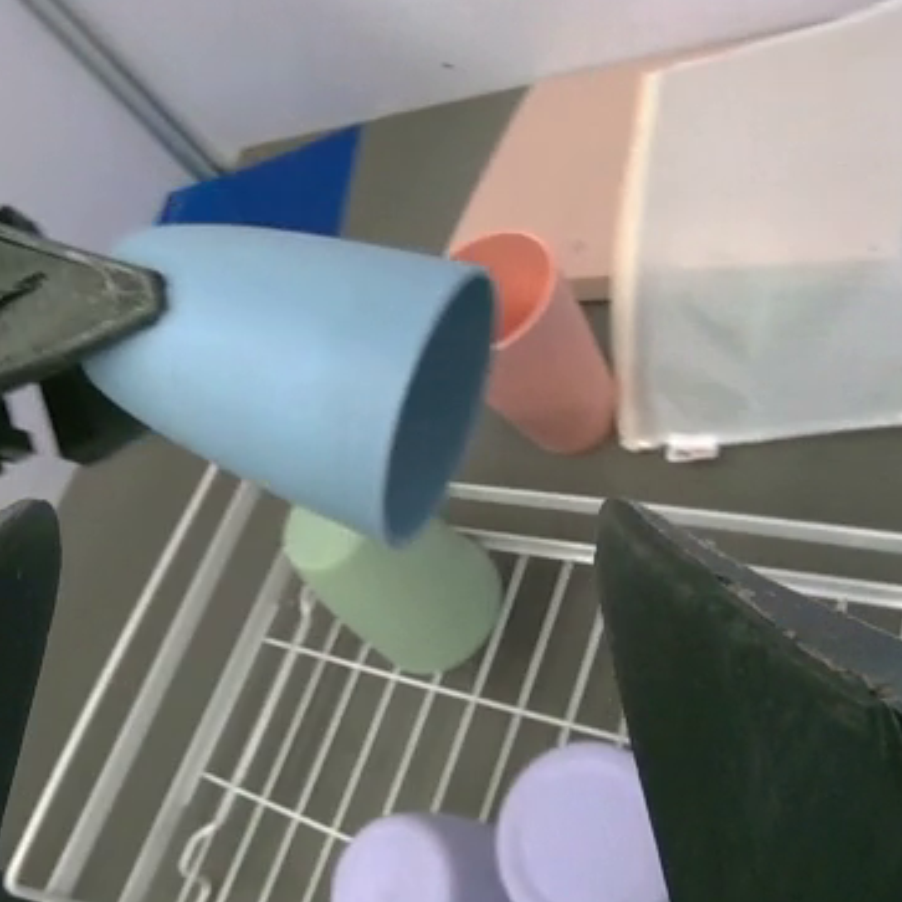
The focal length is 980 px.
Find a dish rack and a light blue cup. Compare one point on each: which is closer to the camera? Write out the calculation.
Dish rack: at (242, 734), depth ≈ 61.5 cm
Light blue cup: at (309, 361), depth ≈ 23.8 cm
Comparison: 23.8 < 61.5
Closer: light blue cup
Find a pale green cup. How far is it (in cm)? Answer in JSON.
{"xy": [418, 602], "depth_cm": 47.3}
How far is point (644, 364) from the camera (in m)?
0.575
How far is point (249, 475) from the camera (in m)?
0.262
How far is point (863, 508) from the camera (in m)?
0.476
